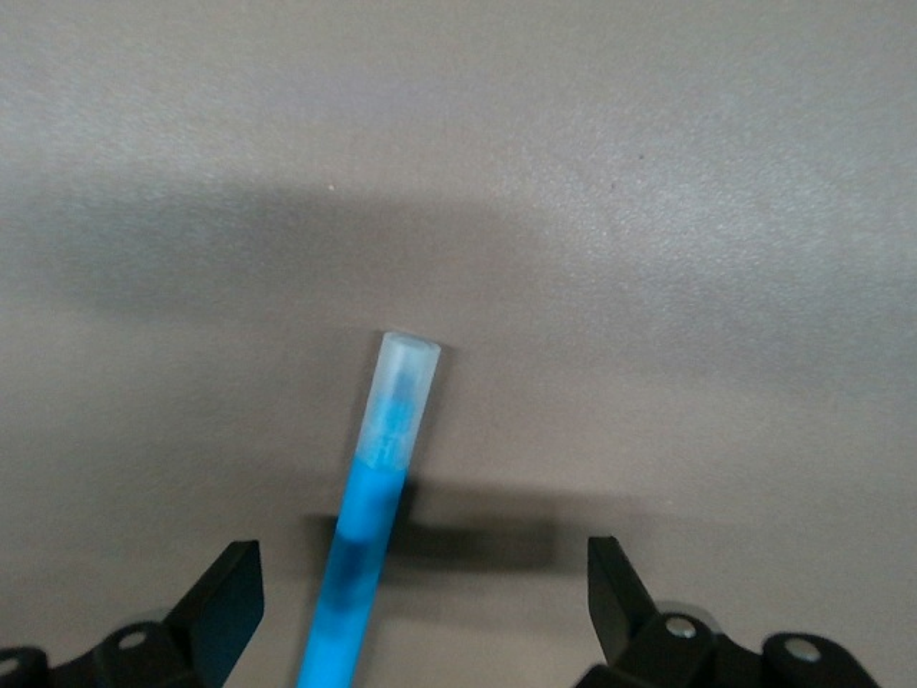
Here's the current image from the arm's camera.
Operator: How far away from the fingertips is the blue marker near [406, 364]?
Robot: 58 mm
